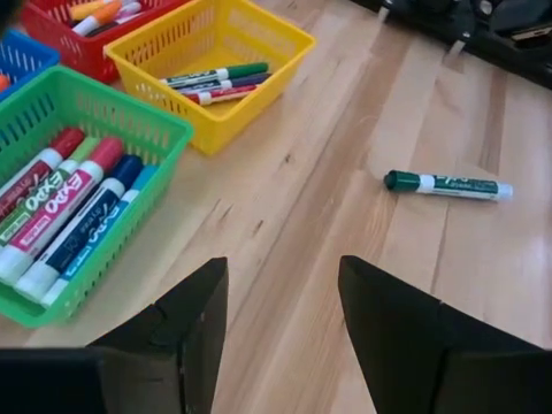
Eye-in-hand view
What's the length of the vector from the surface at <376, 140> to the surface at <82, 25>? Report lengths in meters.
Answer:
Around 0.297 metres.
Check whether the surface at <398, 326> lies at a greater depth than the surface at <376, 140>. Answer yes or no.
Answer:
No.
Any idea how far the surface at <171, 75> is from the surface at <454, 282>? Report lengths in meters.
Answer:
Around 0.306 metres.
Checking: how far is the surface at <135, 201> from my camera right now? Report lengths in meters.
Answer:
Around 0.208 metres.
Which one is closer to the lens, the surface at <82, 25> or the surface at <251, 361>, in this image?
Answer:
The surface at <251, 361>.
